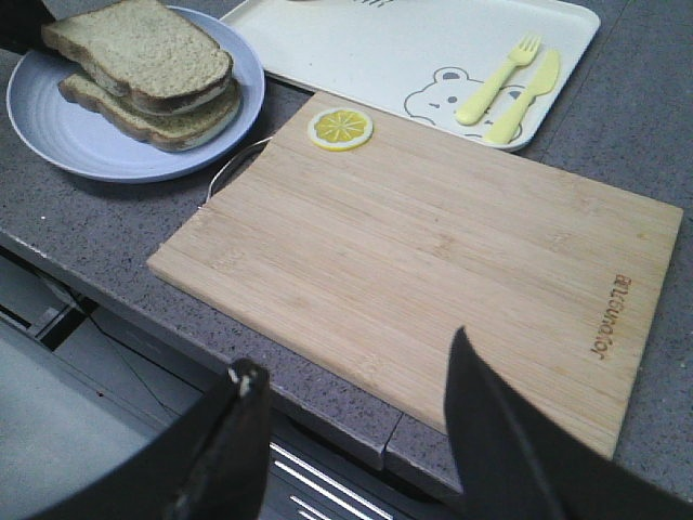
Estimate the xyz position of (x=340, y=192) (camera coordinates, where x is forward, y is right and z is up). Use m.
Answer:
(0.431, -0.002, 0.045)

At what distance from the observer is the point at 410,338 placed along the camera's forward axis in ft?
1.135

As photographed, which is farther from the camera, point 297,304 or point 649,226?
point 649,226

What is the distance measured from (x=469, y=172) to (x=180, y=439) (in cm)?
38.9

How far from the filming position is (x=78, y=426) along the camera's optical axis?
1.163m

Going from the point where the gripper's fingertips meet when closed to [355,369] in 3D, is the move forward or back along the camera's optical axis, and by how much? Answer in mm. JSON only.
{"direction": "forward", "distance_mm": 219}

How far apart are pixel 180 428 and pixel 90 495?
1.9cm

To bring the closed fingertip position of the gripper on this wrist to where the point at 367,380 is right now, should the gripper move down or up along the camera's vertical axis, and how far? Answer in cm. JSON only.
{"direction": "down", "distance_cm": 5.1}

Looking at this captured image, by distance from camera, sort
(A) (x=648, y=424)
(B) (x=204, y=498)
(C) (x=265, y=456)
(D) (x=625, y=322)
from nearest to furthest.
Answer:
(B) (x=204, y=498), (C) (x=265, y=456), (A) (x=648, y=424), (D) (x=625, y=322)

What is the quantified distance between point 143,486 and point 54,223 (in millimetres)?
438

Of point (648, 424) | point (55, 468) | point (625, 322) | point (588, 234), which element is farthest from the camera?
point (55, 468)

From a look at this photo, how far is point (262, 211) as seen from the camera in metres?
0.422

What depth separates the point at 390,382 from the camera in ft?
1.079

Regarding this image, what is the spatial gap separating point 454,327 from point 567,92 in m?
0.305

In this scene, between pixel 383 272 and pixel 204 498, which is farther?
pixel 383 272

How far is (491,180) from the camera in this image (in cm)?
43.1

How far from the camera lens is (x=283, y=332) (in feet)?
1.167

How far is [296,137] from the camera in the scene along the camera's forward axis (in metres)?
0.477

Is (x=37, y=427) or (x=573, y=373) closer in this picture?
(x=573, y=373)

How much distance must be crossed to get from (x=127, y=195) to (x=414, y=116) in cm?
26.9

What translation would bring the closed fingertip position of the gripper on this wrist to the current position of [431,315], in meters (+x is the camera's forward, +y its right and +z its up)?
(0.239, 0.056, -0.014)

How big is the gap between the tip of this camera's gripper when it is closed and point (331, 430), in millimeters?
235

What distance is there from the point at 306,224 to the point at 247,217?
4.8 cm

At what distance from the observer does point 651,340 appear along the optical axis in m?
0.355

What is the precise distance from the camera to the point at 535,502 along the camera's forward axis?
0.065 m

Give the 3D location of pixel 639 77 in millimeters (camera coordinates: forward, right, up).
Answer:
(534, 294, 169)

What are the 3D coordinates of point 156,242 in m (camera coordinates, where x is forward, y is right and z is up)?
(0.429, -0.150, 0.004)
